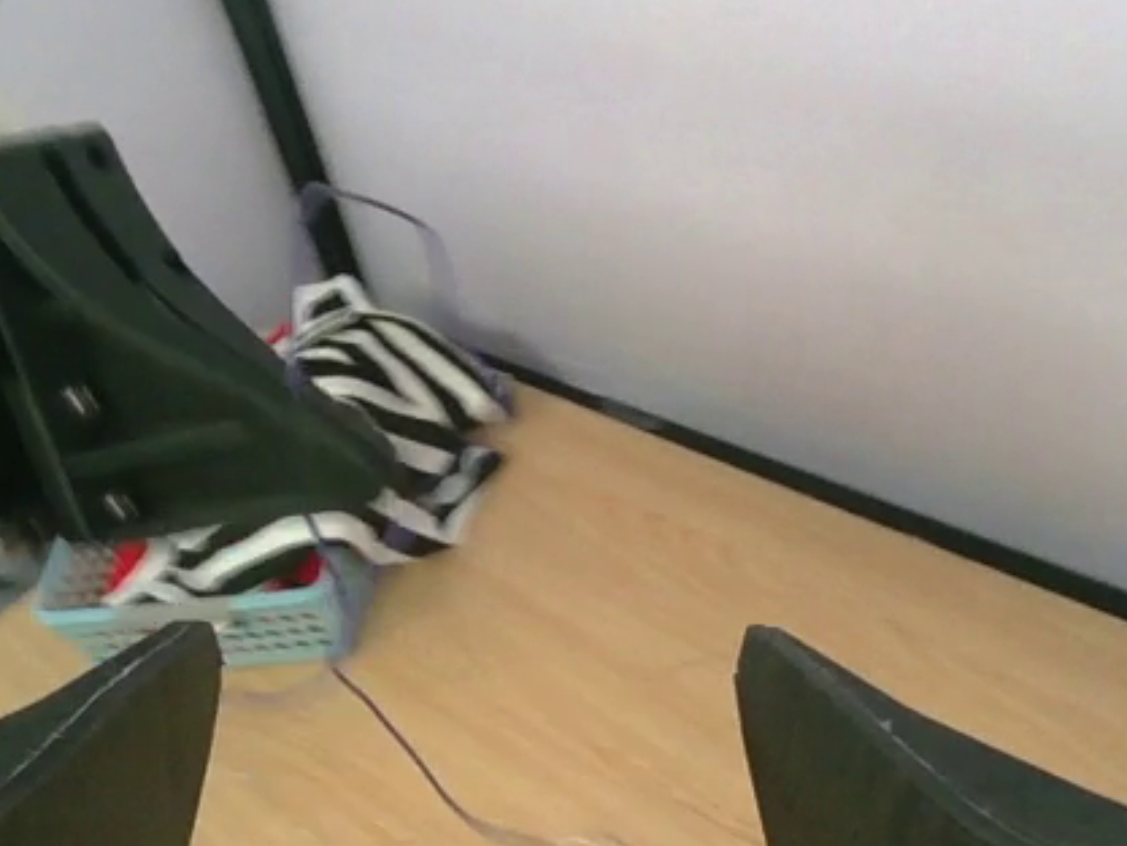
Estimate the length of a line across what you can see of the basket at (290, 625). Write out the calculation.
Real size ~ 22.3 cm
Edges: (36, 601), (365, 608)
Apparent size = sqrt((365 - 36)**2 + (608 - 601)**2) = 329 px
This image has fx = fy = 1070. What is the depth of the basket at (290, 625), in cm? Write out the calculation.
Depth = focal length * real size / apparent size = 1070 * 22.3 / 329 = 72.5 cm
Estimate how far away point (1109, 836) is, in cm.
7.6
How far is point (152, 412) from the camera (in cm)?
26.4
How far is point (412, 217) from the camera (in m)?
0.920
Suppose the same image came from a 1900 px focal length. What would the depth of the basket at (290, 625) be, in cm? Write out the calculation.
Depth = focal length * real size / apparent size = 1900 * 22.3 / 329 = 128.8 cm
